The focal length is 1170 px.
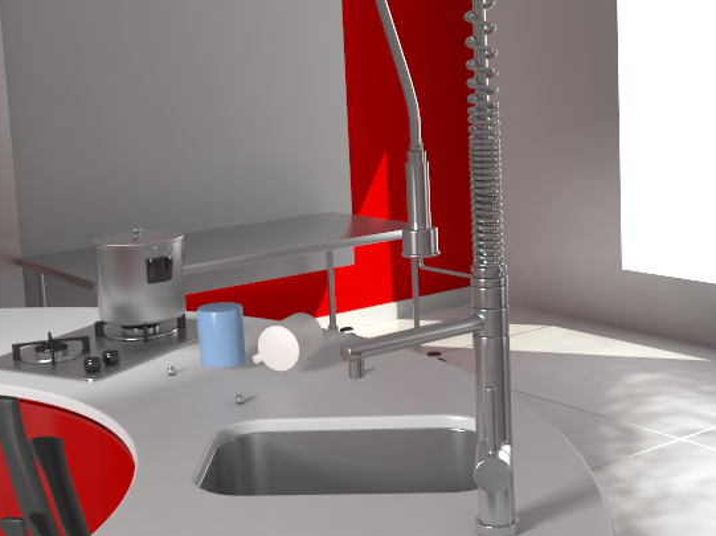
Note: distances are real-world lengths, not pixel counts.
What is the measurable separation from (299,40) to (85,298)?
5.09ft

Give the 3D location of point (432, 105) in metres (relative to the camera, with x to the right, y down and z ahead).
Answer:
(0.40, -0.87, 6.29)

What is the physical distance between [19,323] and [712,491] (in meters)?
2.31

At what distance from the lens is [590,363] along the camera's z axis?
209 inches

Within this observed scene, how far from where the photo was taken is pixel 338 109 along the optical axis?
5.56 metres

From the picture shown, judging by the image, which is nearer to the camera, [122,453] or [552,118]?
[122,453]

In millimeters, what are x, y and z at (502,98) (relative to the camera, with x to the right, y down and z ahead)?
(769, -908, 6311)

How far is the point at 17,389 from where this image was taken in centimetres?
206

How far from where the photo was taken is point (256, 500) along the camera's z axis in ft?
4.91

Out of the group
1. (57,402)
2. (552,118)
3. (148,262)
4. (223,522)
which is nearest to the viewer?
(223,522)

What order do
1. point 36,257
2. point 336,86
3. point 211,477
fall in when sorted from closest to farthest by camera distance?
point 211,477, point 36,257, point 336,86

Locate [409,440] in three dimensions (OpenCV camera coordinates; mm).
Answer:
(78, 262, 1820)

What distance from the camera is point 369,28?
5.98 meters

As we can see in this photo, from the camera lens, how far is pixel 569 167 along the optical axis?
236 inches

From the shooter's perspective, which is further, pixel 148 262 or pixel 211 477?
pixel 148 262

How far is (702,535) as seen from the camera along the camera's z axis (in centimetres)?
349

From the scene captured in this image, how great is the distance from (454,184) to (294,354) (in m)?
4.54

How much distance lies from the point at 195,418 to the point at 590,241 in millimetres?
4382

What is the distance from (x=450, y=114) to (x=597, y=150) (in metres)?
0.90

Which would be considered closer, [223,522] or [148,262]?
[223,522]

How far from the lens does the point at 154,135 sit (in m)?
4.99

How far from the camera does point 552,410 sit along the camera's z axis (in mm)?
4661

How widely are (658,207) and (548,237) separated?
22.8 inches
